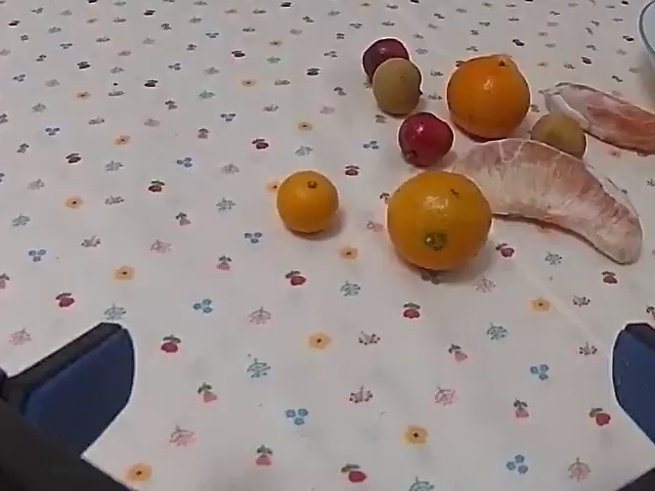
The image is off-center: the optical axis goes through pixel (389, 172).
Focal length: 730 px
[request] Find the small mandarin in the camera frame (x right, y down, z forward) and report its coordinates in metres.
[reply] [-0.029, 0.018, 0.288]
